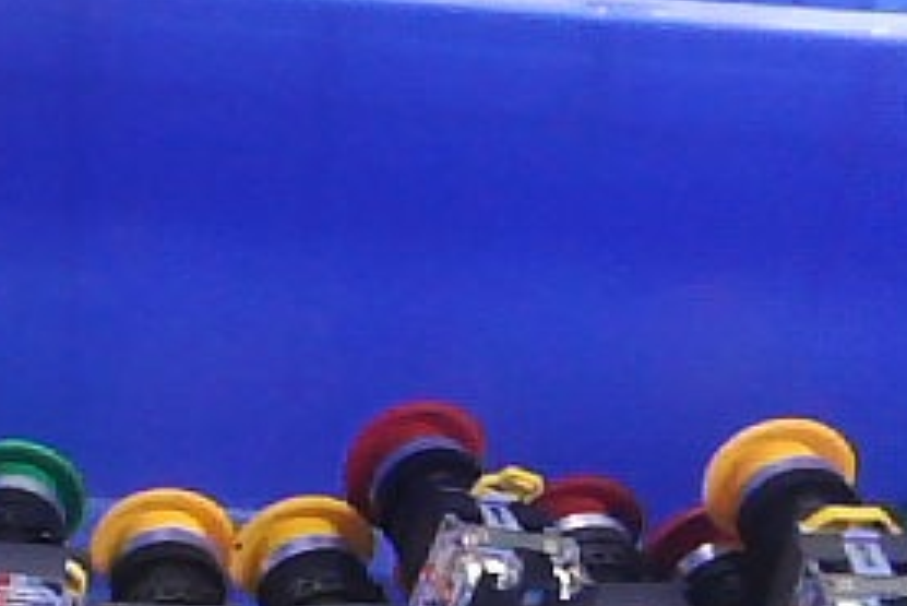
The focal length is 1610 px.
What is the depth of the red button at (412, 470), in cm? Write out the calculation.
True size ≈ 3.9 cm
Endpoints: (373, 527), (458, 406)
Size in pixels = sqrt((458 - 373)^2 + (527 - 406)^2) = 148 px
Distance = focal length * true size / size in pixels = 1610 * 3.9 / 148 = 42.4 cm
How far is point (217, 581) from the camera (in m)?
0.411
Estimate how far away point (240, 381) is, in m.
0.458
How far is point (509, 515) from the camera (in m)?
0.377
